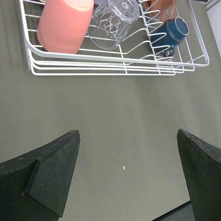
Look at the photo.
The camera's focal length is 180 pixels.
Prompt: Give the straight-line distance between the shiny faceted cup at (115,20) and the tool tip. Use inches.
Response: 10

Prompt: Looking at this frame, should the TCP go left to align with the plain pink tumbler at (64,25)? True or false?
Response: true

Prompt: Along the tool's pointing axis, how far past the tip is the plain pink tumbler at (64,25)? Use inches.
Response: 7

